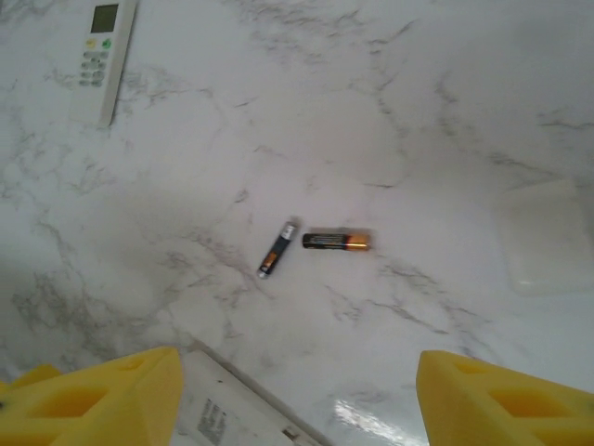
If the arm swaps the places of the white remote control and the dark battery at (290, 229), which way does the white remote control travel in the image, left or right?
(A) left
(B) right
B
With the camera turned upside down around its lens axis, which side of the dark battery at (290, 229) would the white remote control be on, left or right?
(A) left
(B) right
B
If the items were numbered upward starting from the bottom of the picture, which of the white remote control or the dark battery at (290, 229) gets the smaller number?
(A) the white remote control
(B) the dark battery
B
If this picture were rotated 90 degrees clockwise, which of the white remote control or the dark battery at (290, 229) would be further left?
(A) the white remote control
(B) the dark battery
B
